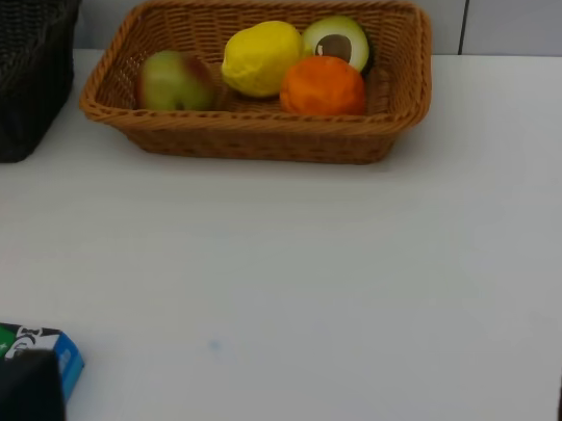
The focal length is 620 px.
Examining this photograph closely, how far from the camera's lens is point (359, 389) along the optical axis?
40.2 centimetres

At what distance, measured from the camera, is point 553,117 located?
578 mm

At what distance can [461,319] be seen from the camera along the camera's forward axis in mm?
433

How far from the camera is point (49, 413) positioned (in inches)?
4.32

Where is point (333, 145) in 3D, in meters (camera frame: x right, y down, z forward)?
(0.044, -0.055, 0.525)

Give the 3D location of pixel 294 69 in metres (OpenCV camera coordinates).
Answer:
(0.011, -0.122, 0.544)

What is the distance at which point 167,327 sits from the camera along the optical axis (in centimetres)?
44.7

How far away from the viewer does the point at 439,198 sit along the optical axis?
0.517 metres

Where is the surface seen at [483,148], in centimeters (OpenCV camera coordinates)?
(18.0, -5.5, 55.7)

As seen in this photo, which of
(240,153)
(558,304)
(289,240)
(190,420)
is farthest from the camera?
(240,153)

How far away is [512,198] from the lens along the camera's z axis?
0.511 metres

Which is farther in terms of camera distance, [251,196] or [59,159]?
[59,159]

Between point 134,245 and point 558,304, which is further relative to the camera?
point 134,245

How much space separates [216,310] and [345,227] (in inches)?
4.89

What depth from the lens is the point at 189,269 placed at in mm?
482

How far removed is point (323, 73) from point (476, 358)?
0.858 ft

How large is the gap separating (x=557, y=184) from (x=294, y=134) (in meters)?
0.221

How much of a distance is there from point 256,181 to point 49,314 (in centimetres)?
19.8

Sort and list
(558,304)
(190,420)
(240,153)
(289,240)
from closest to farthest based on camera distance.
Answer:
(190,420) → (558,304) → (289,240) → (240,153)

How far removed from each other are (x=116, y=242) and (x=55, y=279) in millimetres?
53

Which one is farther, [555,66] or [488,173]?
[555,66]

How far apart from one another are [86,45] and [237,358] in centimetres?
44.0

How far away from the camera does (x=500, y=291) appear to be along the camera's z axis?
44.7 centimetres
